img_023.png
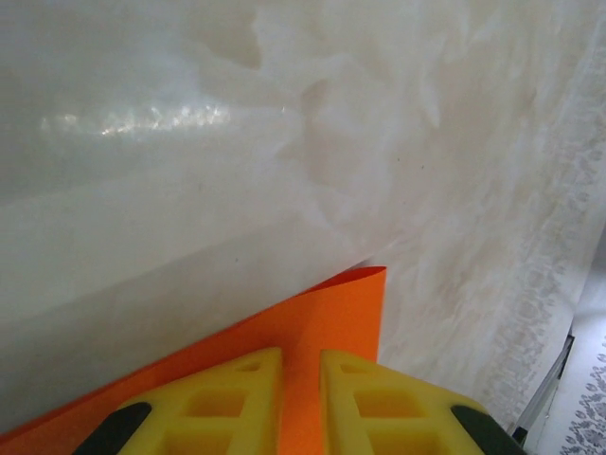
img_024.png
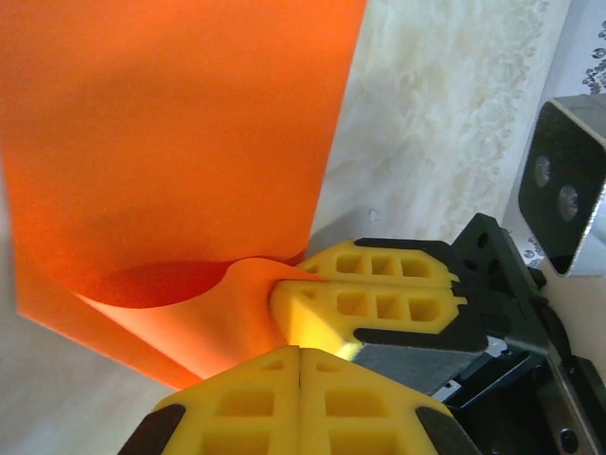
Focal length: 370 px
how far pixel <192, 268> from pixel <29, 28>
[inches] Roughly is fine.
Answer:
3
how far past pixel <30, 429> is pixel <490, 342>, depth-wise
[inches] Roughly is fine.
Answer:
1
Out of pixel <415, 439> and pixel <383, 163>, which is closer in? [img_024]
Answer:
pixel <415, 439>
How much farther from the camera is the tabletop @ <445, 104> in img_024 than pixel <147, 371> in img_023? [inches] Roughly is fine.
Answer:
6
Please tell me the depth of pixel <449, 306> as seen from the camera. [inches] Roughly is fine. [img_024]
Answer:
5
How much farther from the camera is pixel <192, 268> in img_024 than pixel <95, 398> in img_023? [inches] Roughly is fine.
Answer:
2
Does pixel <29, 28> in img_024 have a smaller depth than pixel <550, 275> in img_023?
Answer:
yes
